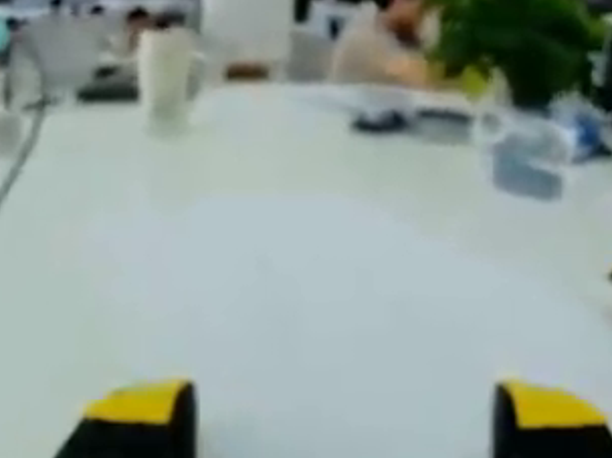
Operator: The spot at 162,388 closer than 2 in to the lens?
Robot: nope
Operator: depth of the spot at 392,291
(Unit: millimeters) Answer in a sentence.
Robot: The camera sees the spot at 392,291 at a depth of 223 mm.
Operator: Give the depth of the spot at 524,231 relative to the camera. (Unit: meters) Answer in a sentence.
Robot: Looking through the camera, the spot at 524,231 is about 0.301 m away.
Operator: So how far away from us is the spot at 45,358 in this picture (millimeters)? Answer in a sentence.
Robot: In this image, the depth of the spot at 45,358 is roughly 154 mm.
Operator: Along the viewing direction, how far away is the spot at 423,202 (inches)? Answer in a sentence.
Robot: Seen from the camera, the spot at 423,202 lies at a depth of 13.6 in.
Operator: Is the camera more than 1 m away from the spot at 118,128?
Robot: nope
